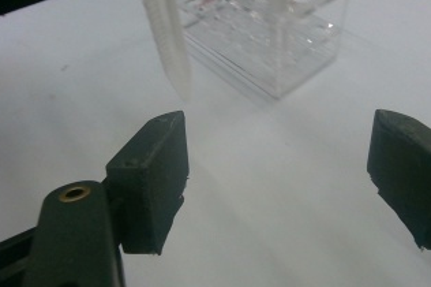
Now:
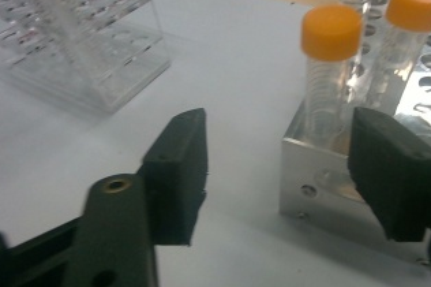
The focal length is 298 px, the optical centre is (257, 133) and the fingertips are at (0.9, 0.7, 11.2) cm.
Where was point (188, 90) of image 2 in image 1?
[350, 88]
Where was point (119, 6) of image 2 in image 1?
out of view
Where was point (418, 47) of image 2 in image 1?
out of view
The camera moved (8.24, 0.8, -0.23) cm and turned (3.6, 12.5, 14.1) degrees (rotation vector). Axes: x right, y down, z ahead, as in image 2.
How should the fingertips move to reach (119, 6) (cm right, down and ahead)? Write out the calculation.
In image 1: out of view, so can't triangulate
Depth by eye ≈ 23.9 cm
Right of the camera ≈ -11.2 cm
Down from the camera ≈ -10.3 cm
From the fingertips = (right, down, depth) − fingertips = (-11.2, -10.3, 23.9) − (0.9, 0.7, 11.2) = (-12.1, -11.0, 12.7) cm
If I closed now, would that point be between the fingertips? no
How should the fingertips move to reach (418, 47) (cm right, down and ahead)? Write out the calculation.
In image 1: out of view, so can't triangulate
Depth by eye ≈ 12.0 cm
Right of the camera = (x − centre x) × depth ÷ focal length = (418 − 257) × 12.0 ÷ 298 = 6.5 cm
Down from the camera = (y − centre y) × depth ÷ focal length = (47 − 133) × 12.0 ÷ 298 = -3.5 cm
From the fingertips = (right, down, depth) − fingertips = (6.5, -3.5, 12.0) − (0.9, 0.7, 11.2) = (5.6, -4.2, 0.8) cm
If I closed now, would that point be between the fingertips? no
